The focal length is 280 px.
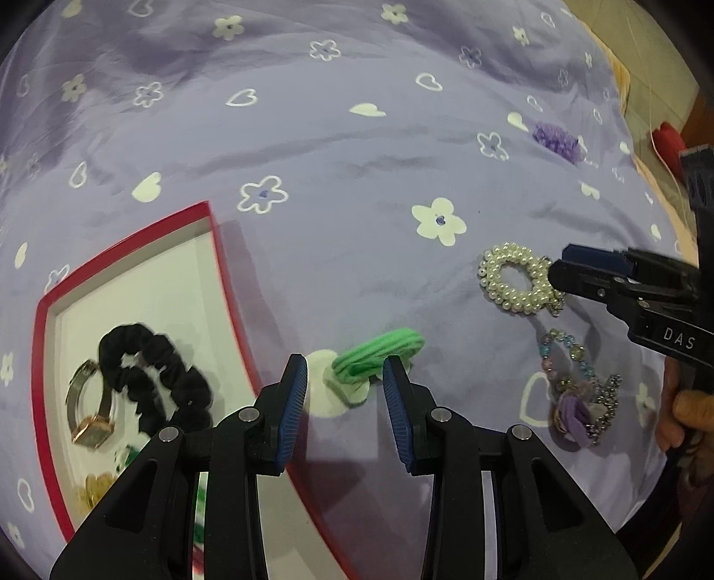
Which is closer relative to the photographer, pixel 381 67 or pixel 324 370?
pixel 324 370

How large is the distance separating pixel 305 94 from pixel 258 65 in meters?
0.100

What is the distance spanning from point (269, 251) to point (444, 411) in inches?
6.01

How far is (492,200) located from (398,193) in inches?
3.42

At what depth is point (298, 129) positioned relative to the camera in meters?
0.232

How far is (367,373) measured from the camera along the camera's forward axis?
5.27 inches

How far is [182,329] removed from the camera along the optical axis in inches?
6.31

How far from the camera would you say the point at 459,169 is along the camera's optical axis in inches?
8.63

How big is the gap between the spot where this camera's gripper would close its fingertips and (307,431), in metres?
0.042

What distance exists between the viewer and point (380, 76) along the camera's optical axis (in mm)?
273

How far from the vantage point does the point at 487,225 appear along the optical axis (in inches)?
7.68

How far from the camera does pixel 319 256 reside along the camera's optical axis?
18.3 cm

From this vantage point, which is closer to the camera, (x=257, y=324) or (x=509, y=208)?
(x=257, y=324)

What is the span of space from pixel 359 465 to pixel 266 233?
0.538 ft

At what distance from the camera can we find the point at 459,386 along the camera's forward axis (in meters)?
0.143

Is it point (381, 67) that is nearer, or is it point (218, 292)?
point (218, 292)

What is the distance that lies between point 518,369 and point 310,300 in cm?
14.2

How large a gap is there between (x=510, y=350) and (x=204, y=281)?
0.212 meters

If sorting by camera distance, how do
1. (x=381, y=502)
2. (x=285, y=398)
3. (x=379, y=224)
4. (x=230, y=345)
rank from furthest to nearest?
(x=379, y=224) > (x=230, y=345) > (x=381, y=502) > (x=285, y=398)

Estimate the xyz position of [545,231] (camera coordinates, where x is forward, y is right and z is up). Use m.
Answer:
(0.196, 0.182, 0.056)

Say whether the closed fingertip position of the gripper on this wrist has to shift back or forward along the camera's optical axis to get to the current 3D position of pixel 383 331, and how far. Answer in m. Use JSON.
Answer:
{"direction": "forward", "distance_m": 0.029}

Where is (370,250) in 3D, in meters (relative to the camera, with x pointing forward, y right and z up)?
(0.185, 0.017, 0.029)

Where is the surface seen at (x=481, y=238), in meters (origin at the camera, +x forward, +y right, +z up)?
(0.190, 0.105, 0.043)

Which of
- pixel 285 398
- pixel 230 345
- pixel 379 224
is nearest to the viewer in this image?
pixel 285 398

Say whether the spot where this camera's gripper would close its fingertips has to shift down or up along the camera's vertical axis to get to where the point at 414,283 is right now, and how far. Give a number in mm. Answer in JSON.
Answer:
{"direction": "up", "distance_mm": 41}

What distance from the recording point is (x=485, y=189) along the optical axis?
21.1 centimetres

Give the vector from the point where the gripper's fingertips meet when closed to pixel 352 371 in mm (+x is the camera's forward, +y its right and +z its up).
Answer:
(2, 4, -3)
